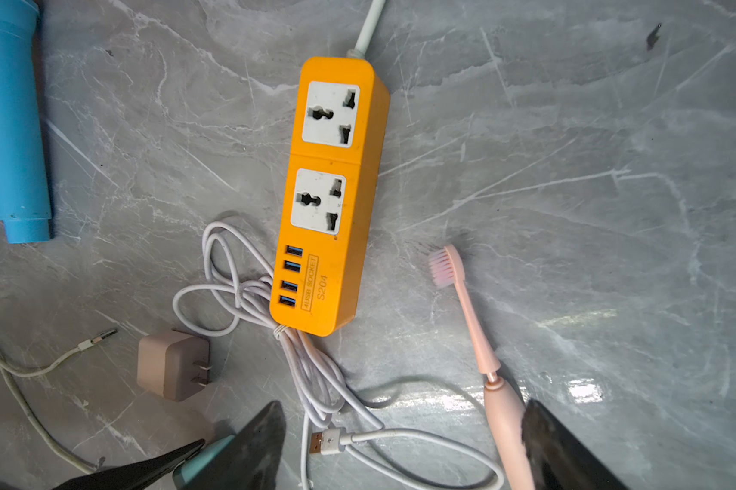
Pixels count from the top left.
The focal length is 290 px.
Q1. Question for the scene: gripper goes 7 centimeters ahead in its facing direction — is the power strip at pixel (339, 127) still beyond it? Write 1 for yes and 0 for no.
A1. 1

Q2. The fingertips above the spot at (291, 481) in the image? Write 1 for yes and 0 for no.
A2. 1.

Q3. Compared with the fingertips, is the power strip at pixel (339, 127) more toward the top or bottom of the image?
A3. Top.

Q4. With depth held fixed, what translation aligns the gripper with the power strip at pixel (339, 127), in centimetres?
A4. Left 4.0 centimeters and up 7.2 centimeters.

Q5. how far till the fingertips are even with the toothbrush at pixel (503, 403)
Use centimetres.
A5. Roughly 5.3 centimeters.

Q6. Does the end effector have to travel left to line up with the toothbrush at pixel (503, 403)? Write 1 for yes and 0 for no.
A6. 0

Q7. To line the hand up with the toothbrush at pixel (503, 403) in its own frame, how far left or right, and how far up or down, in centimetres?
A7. Right 5.7 centimeters and down 6.2 centimeters.

